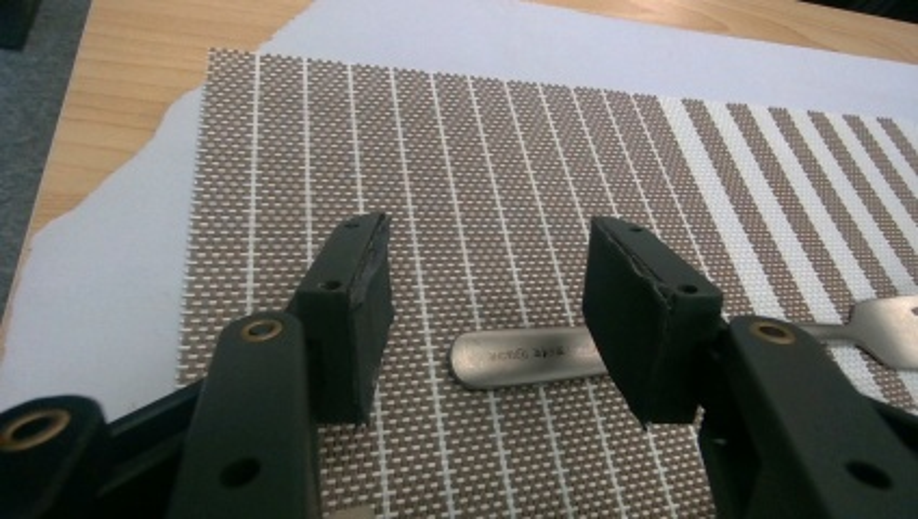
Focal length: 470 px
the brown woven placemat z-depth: 134 millimetres
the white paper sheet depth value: 93 millimetres
